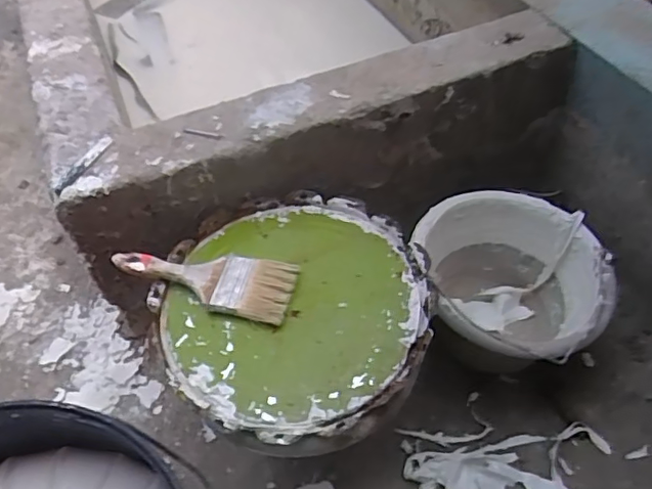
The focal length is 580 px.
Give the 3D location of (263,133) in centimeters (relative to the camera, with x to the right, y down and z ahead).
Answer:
(-7.5, -13.3, 69.5)

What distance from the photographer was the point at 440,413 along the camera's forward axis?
2.510 feet

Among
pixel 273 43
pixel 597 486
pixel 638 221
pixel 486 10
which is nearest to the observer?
pixel 597 486

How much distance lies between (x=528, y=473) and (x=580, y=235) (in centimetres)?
30.8

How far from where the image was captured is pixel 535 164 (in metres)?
0.938

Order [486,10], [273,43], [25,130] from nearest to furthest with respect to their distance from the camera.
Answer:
[486,10] < [25,130] < [273,43]

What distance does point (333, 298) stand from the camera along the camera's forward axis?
0.641 metres

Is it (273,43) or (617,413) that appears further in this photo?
(273,43)

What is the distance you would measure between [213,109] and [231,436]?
39.6 cm

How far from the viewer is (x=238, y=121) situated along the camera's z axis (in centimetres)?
71.1

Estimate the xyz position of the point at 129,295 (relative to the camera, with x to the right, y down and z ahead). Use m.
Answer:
(-0.260, 0.067, 0.769)

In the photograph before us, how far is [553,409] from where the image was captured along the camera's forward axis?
754mm

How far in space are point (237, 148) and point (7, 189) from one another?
0.648 metres

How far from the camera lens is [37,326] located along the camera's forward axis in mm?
894

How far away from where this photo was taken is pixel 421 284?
0.650m

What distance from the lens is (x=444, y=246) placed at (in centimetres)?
80.9

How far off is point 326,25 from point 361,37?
0.399ft

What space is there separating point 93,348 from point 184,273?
29.6 cm

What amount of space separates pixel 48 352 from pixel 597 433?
76.6cm

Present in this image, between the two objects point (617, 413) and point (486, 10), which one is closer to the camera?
point (617, 413)

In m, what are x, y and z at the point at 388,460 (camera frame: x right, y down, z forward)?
(0.079, 0.273, 0.732)

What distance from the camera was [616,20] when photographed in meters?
0.819
